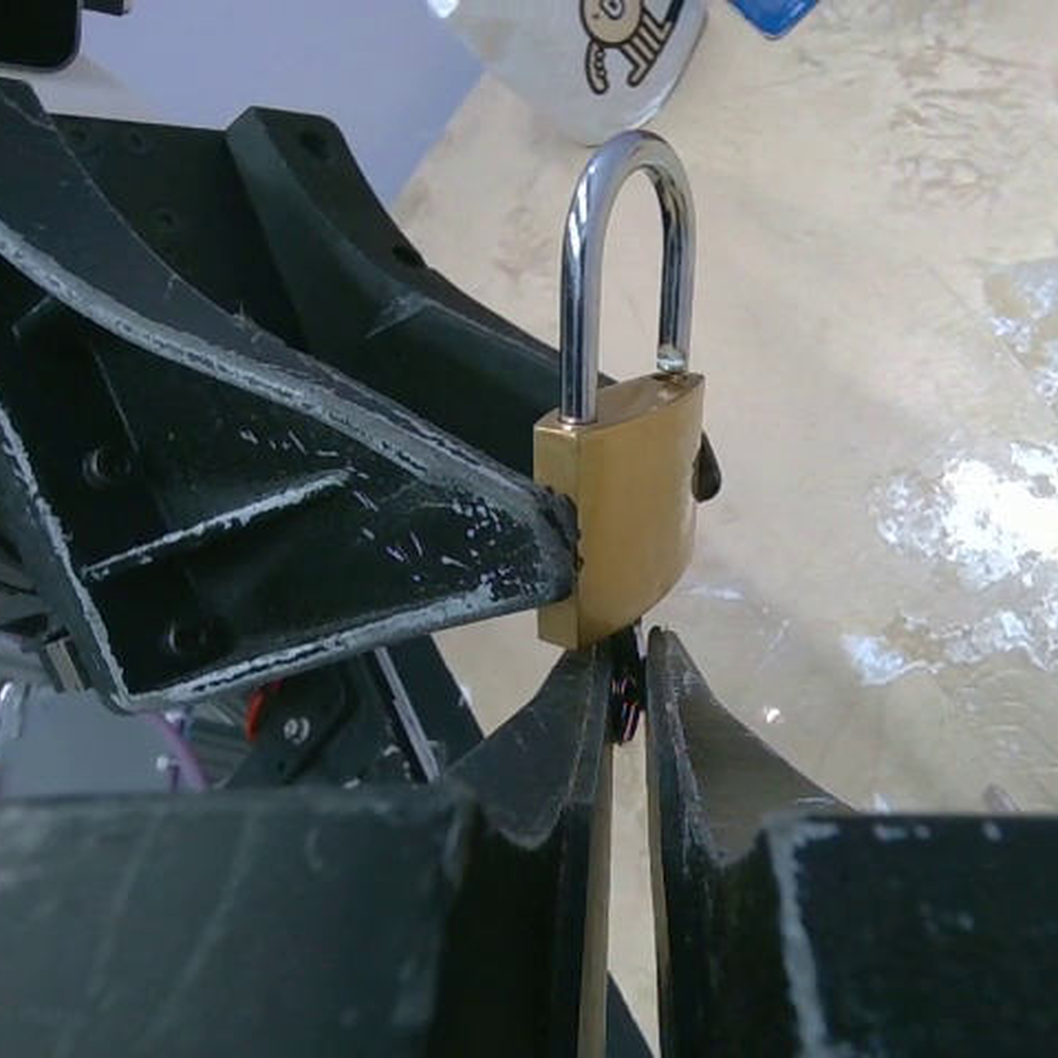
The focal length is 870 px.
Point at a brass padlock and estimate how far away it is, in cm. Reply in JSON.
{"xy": [618, 450], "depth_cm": 11.3}
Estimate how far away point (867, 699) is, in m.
0.27
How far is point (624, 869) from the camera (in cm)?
30.7
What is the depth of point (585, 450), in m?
0.11
